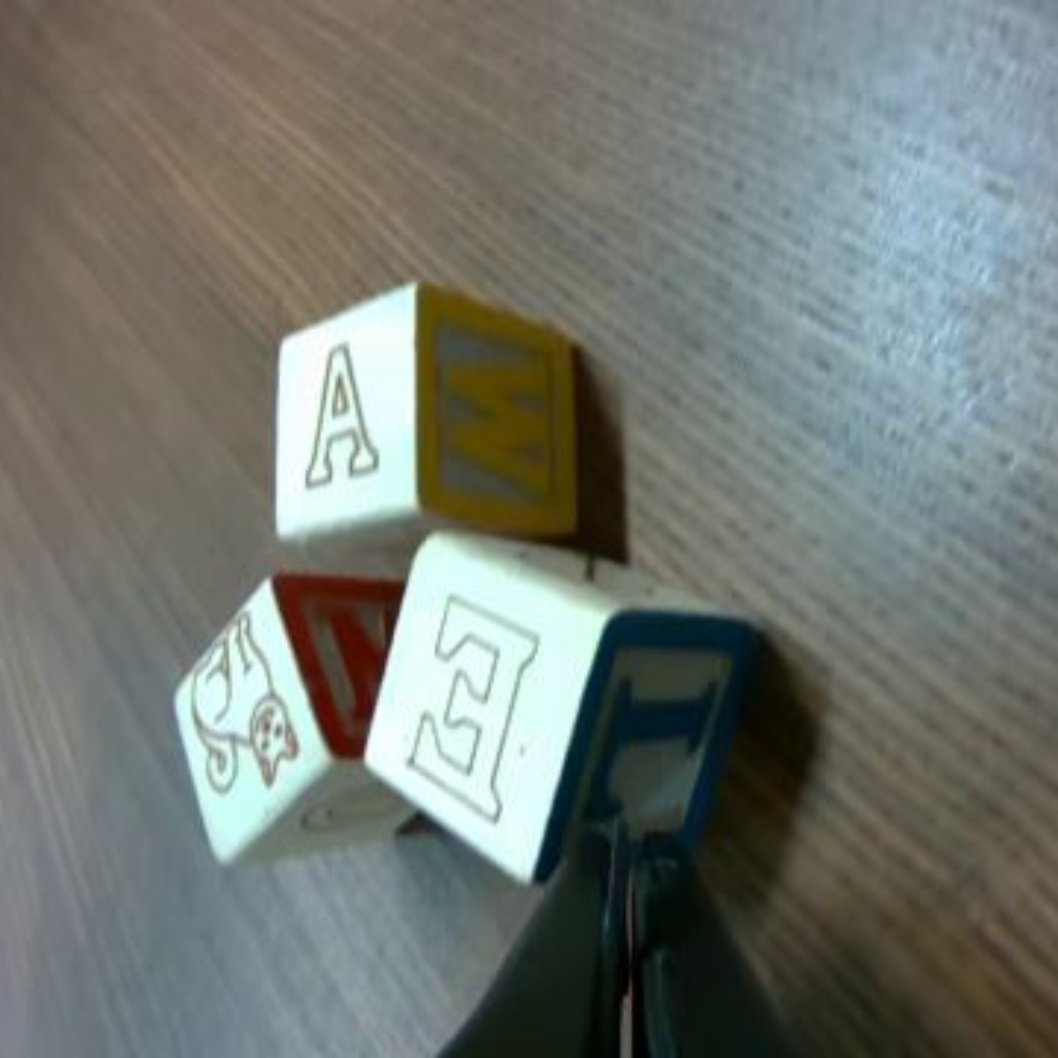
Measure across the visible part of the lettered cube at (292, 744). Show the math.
Actual size ~ 3.9 cm
Opposite edges: (286, 574), (297, 850)
Size in pixels = sqrt((297 - 286)**2 + (850 - 574)**2) = 276 px
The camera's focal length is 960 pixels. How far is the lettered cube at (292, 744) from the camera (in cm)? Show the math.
Distance from the camera = focal length * actual size / size in pixels = 960 * 3.9 / 276 = 13.6 cm
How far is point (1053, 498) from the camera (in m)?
0.10
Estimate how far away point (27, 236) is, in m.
0.29
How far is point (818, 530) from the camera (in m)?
0.11
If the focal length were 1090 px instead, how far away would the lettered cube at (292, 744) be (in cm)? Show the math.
Distance from the camera = focal length * actual size / size in pixels = 1090 * 3.9 / 276 = 15.4 cm
